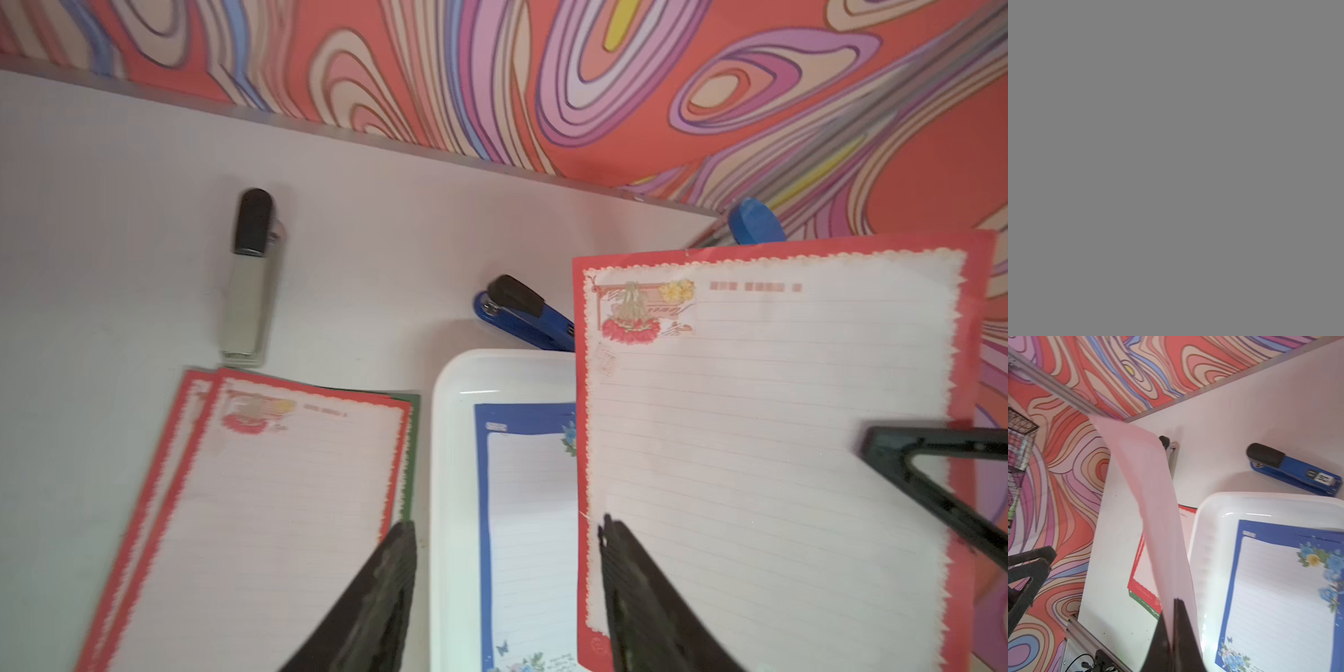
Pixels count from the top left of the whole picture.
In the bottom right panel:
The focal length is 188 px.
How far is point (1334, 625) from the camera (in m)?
0.272
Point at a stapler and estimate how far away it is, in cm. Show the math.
Pixel: (1293, 469)
Endpoints: (1287, 483), (1297, 459)
Apparent span = √((1297 - 1287)² + (483 - 459)²) = 26 px
Physical span ≈ 4.3 cm
Depth = focal length × physical span / apparent span = 188 × 4.3 / 26 = 31.1 cm
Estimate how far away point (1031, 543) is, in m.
0.608
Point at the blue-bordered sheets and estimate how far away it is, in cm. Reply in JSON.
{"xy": [1287, 591], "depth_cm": 31.5}
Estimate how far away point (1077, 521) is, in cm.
71.9
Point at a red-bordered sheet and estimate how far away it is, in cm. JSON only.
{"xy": [1146, 574], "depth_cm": 51.5}
